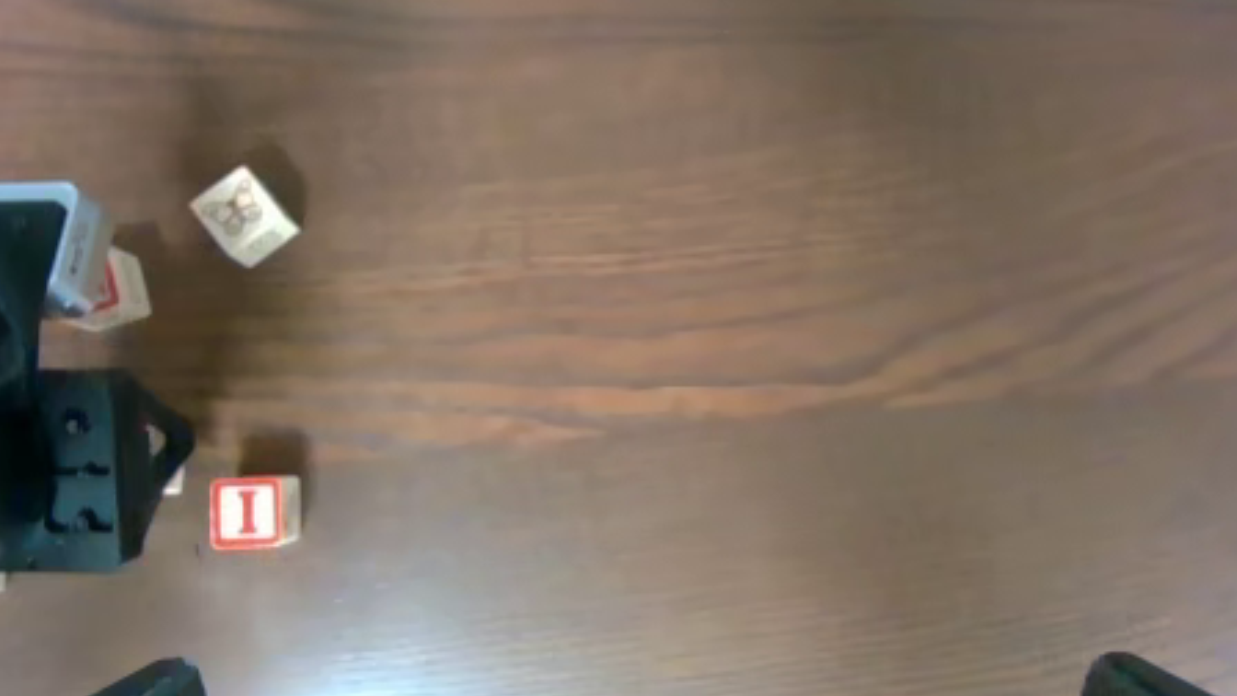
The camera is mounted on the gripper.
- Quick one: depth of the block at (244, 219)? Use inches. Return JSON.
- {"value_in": 15.8}
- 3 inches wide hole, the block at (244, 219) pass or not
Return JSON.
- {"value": true}
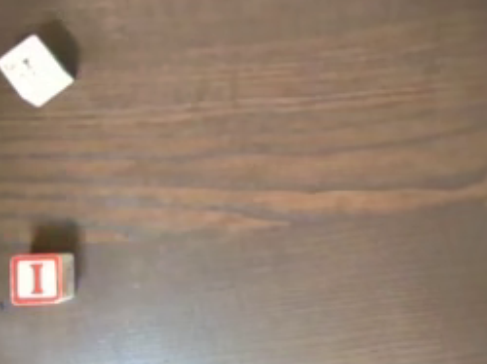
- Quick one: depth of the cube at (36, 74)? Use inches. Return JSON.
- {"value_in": 15.8}
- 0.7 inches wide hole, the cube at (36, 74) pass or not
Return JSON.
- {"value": false}
